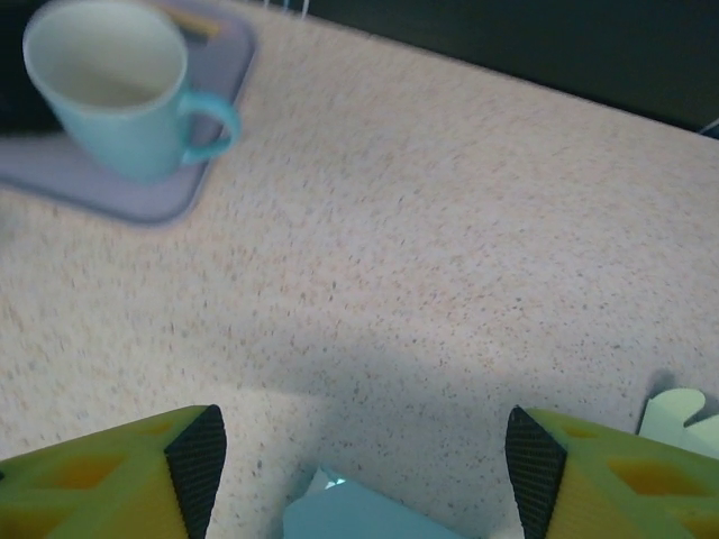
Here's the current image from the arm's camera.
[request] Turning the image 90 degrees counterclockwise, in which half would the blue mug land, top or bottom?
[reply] bottom
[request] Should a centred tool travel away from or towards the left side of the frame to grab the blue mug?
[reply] towards
